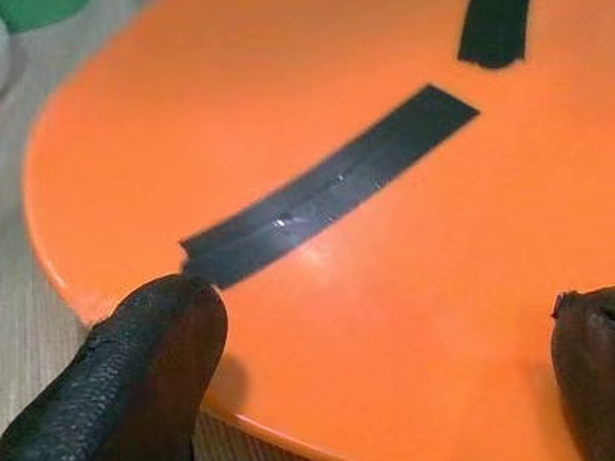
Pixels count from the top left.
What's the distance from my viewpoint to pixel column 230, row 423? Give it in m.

Roughly 0.104 m

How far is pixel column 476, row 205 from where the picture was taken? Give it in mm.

Roughly 135 mm

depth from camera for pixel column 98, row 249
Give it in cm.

Roughly 13.6 cm

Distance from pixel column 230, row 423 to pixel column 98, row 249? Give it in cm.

Roughly 5.4 cm

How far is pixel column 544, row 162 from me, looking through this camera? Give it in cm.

Roughly 13.9 cm

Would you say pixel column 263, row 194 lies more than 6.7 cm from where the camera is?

Yes

